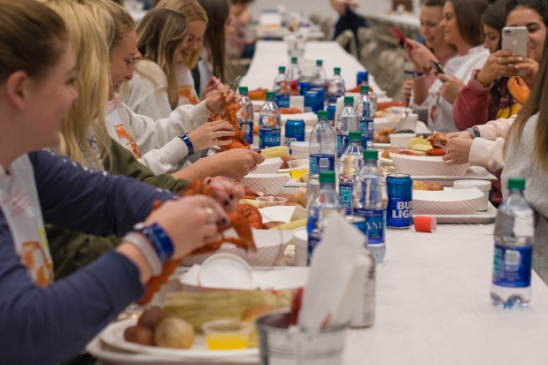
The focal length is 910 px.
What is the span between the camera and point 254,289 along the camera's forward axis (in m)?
1.68

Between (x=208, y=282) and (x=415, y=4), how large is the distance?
1378 centimetres

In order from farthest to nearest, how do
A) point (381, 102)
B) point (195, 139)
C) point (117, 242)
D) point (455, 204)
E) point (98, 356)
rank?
point (381, 102)
point (195, 139)
point (455, 204)
point (117, 242)
point (98, 356)

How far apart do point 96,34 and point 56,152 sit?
12.9 inches

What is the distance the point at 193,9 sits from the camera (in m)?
4.42

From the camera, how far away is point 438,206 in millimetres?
2552

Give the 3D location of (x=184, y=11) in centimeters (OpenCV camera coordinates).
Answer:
(-43, -83, 440)

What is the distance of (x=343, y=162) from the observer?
280 cm

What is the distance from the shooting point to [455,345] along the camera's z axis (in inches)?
61.8

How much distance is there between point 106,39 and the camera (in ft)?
7.42

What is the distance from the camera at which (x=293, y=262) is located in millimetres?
2023

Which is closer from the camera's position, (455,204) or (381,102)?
(455,204)

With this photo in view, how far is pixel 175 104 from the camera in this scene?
14.4ft

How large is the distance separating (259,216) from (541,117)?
83cm

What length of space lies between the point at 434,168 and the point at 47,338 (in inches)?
78.9

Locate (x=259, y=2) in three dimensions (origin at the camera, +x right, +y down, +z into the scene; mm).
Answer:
(-312, -3969, 19940)

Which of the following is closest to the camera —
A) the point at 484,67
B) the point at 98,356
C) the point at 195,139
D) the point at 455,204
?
the point at 98,356

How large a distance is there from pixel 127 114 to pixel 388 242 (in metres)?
1.55

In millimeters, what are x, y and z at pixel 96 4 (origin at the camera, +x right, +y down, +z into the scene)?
(-473, -475, 2421)

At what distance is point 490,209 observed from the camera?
262 cm

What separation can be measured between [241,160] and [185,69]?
6.00 feet

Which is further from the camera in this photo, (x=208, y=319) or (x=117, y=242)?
(x=117, y=242)
